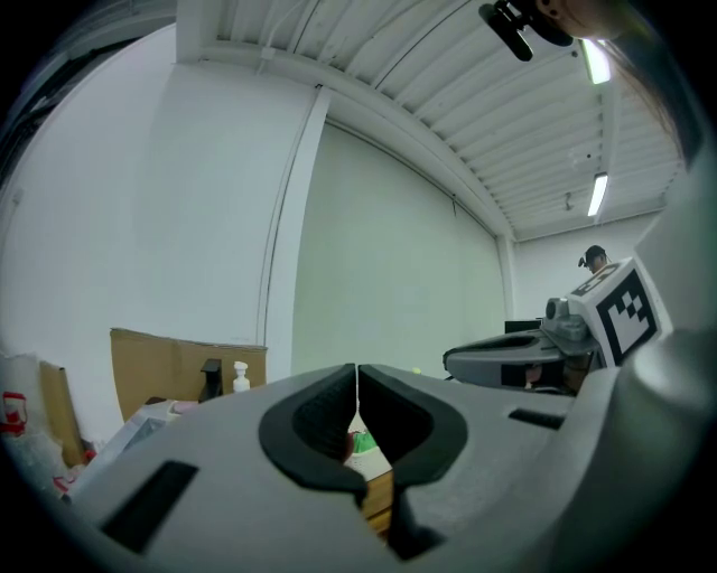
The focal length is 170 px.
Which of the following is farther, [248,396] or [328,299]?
[328,299]

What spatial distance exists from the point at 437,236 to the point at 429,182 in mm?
717

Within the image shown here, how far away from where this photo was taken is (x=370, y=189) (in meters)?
1.19

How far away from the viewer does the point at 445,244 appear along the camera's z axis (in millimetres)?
1655

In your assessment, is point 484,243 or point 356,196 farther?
point 484,243

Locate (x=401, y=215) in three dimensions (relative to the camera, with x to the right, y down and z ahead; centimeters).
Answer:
(37.7, -56.9, 133.0)

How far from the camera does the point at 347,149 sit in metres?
1.13

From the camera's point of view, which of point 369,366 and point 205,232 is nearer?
point 369,366

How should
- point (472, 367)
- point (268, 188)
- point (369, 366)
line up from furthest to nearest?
1. point (268, 188)
2. point (472, 367)
3. point (369, 366)

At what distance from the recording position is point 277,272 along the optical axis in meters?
0.59

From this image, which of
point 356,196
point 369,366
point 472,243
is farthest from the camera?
point 472,243

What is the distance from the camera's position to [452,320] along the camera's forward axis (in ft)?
5.07

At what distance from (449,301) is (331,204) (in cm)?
140.4

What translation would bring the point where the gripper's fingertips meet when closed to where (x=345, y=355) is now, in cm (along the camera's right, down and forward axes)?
(-7.0, 35.9, 80.6)

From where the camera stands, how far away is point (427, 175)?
1.68 m

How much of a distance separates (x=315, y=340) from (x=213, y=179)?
34.85 inches

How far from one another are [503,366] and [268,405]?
159mm

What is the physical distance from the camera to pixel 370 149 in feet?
4.17

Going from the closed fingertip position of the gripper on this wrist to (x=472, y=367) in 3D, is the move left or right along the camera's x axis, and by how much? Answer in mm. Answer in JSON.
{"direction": "right", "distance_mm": 96}

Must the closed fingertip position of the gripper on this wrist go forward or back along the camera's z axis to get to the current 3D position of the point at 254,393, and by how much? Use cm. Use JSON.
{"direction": "back", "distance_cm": 4.5}

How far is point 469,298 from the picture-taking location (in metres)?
1.83

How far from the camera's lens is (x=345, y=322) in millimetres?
942

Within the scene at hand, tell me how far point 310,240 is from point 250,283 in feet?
1.42

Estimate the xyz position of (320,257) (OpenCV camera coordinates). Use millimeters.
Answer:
(-196, -140, 913)

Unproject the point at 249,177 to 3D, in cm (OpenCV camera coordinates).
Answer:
(-46.4, -46.0, 58.8)

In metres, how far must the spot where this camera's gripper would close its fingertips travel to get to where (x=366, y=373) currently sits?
0.02

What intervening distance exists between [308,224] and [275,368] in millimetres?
735
